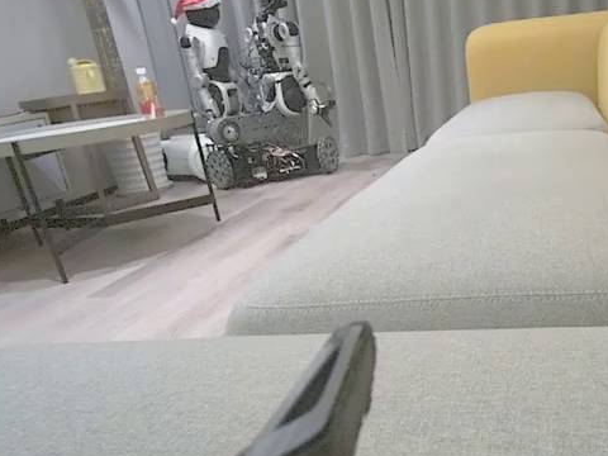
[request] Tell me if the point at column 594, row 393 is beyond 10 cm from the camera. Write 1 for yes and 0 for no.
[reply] 1
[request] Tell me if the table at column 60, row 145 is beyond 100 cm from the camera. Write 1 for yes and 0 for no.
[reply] 1
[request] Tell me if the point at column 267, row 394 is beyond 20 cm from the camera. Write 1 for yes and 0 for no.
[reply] 1
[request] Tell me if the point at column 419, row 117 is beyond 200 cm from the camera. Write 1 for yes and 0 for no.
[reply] 1
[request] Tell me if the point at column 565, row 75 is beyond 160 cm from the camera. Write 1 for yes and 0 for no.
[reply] 1
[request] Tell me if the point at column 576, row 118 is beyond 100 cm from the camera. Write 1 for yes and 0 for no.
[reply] 1
